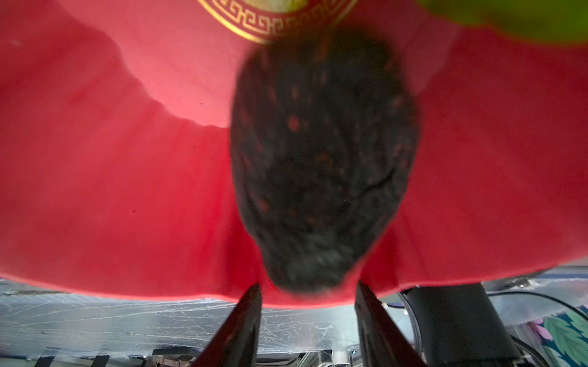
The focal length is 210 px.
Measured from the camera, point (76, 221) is 0.08 m away.
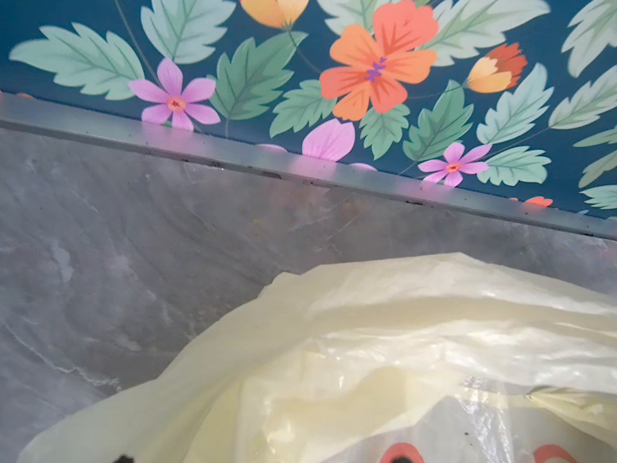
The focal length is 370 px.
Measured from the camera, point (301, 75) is 0.26 m away.
